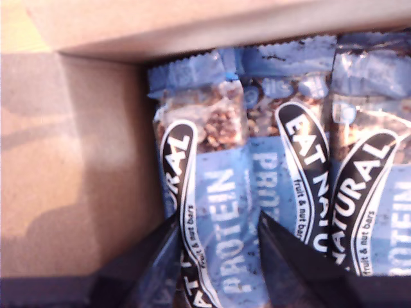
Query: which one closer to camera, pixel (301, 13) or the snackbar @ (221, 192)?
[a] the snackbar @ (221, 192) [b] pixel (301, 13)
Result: [b]
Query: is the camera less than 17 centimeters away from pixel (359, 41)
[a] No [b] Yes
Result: [b]
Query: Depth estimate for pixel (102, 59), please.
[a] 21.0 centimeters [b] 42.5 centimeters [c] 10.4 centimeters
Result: [c]
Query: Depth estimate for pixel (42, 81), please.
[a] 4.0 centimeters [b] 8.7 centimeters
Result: [b]
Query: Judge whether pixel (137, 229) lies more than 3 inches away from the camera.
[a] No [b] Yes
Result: [b]
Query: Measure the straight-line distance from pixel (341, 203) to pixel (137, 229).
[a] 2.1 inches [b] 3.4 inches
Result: [b]
